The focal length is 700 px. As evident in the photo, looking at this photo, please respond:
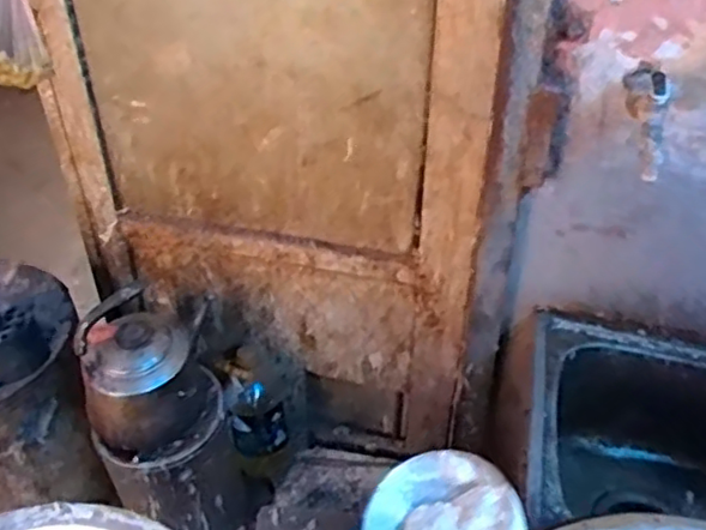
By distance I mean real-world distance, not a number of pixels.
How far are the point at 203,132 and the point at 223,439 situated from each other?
55.9 centimetres

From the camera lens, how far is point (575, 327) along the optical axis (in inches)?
41.83

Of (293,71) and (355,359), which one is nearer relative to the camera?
(293,71)

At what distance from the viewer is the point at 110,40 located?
1.08 metres

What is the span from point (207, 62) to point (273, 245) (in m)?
0.36

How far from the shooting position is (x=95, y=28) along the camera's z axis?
3.506ft

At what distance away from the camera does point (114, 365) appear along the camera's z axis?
1.14 m

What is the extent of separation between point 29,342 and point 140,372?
0.694ft

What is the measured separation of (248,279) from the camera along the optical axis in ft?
4.42

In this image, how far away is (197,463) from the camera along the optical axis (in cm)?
124.4

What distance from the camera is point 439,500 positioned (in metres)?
0.49

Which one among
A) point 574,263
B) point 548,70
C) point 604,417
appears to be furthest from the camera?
point 604,417

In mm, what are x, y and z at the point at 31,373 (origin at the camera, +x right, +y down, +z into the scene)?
(-558, 189, 1195)

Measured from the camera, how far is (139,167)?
49.95 inches

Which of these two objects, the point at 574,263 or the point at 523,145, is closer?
the point at 523,145

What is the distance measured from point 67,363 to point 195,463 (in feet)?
0.95

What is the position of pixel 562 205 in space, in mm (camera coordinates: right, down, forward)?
(281, -81, 958)

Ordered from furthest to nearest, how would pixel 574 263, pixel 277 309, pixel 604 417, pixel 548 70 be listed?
pixel 277 309 > pixel 604 417 > pixel 574 263 > pixel 548 70

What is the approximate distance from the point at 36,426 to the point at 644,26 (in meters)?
1.15

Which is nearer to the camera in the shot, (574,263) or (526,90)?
(526,90)

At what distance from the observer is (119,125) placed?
120.4 cm

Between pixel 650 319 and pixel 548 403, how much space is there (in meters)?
0.24

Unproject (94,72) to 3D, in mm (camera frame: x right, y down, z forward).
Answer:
(-434, -322, 1132)
